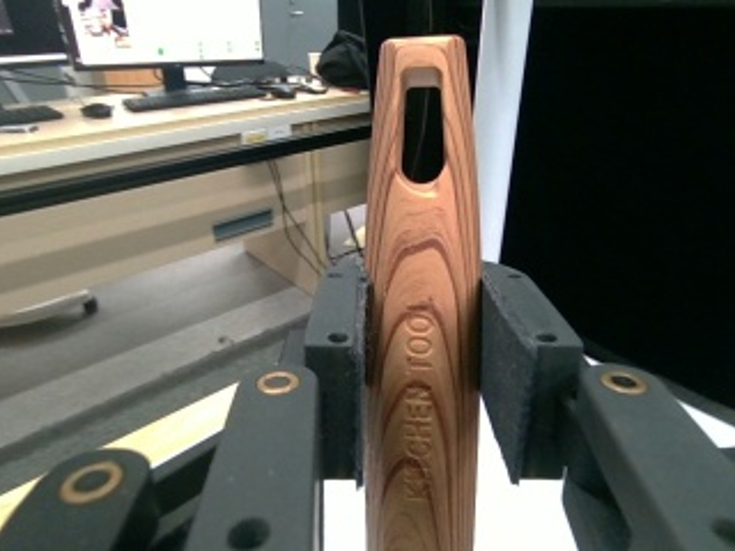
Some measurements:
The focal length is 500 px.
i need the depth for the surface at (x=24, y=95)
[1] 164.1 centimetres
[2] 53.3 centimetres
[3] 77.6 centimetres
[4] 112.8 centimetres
1

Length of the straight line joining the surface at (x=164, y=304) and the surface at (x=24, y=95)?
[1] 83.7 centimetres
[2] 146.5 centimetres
1

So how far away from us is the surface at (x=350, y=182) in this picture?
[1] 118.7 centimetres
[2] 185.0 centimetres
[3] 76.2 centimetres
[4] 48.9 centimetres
2

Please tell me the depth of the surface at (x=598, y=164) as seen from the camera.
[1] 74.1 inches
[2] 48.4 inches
2

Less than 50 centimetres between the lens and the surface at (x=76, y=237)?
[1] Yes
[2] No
2

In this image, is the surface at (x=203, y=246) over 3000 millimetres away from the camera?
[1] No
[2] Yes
1

